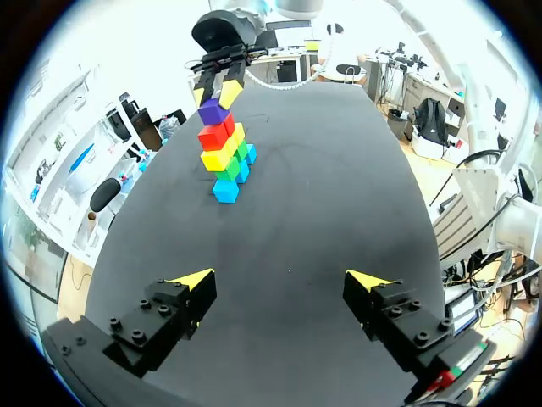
<question>Please report the distance between the lens and pixel (335,264). Report lengths in cm.</question>
<answer>roughly 21.4 centimetres</answer>
<question>Please report the distance between the lens and pixel (218,113). Report lengths in cm.</question>
<answer>roughly 20.3 centimetres</answer>
<question>Please report the distance between the lens and pixel (127,185). Report lengths in cm.</question>
<answer>roughly 101.9 centimetres</answer>
<question>Please report the distance between the lens and pixel (234,266). Report lengths in cm.</question>
<answer>roughly 22.8 centimetres</answer>
<question>Please report the distance between the lens and pixel (272,259). Report lengths in cm.</question>
<answer>roughly 22.9 centimetres</answer>
